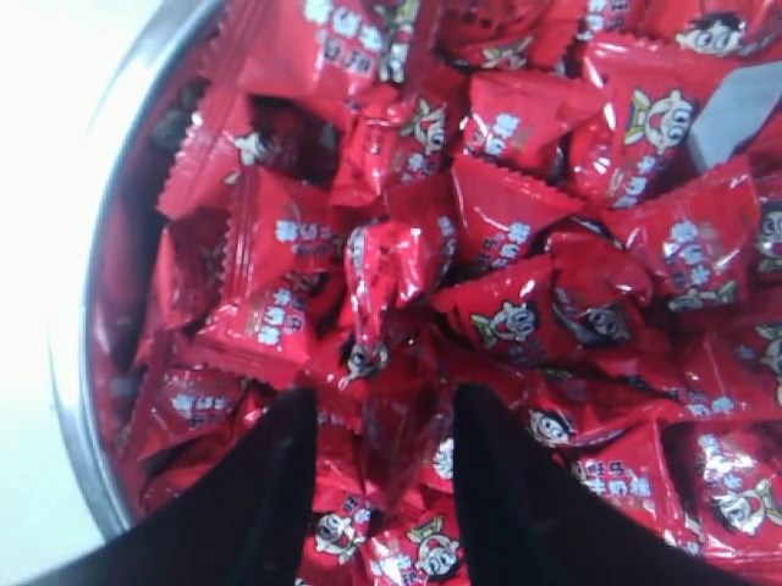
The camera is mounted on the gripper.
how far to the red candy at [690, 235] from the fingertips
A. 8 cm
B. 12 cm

A

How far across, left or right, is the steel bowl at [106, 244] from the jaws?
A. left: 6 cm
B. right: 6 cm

A

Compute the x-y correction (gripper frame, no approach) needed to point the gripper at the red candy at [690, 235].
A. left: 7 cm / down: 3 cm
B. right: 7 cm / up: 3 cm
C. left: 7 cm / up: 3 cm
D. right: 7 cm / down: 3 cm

B

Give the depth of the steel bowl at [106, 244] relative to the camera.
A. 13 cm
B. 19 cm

A

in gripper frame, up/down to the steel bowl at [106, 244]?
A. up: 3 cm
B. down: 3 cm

A

